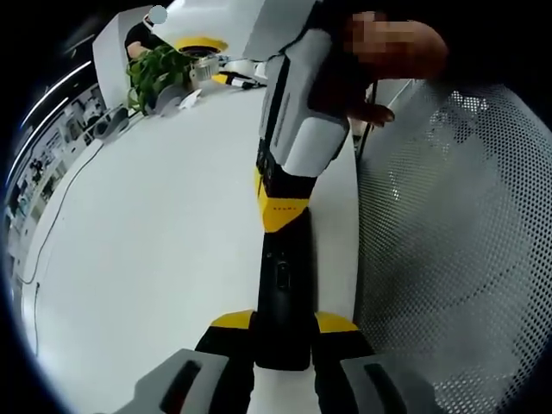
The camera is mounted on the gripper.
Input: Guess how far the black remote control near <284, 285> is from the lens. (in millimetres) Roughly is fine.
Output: Roughly 121 mm
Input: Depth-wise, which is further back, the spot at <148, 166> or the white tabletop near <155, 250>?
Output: The spot at <148, 166>
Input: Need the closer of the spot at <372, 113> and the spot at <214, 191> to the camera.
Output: The spot at <372, 113>
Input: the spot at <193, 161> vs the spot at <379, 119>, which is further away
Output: The spot at <193, 161>
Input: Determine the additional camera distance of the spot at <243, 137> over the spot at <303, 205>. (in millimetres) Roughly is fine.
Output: Roughly 137 mm
